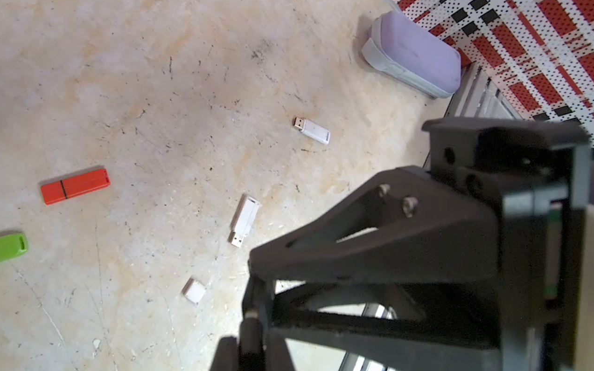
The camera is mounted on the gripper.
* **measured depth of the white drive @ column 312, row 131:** 418 millimeters.
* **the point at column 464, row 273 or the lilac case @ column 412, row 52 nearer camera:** The point at column 464, row 273.
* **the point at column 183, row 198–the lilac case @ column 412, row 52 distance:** 388 millimeters.
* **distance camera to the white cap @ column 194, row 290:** 310 millimeters.
